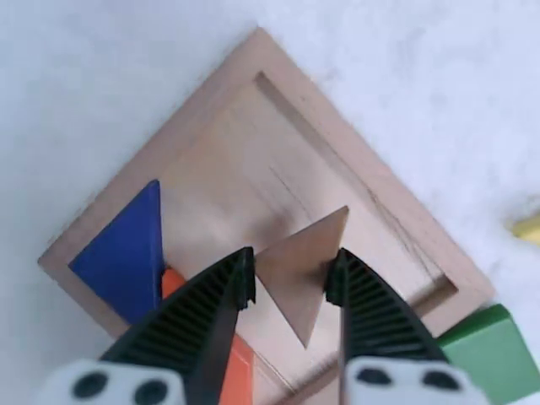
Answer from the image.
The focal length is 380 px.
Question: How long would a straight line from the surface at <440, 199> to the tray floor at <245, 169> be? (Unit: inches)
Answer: 3.0 inches

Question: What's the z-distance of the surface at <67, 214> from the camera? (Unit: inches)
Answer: 6.3 inches

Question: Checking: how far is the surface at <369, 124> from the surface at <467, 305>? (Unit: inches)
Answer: 3.2 inches

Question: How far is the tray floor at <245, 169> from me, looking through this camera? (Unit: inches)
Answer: 5.8 inches

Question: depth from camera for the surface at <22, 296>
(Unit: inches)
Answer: 6.7 inches

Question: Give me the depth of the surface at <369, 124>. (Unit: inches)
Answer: 5.7 inches

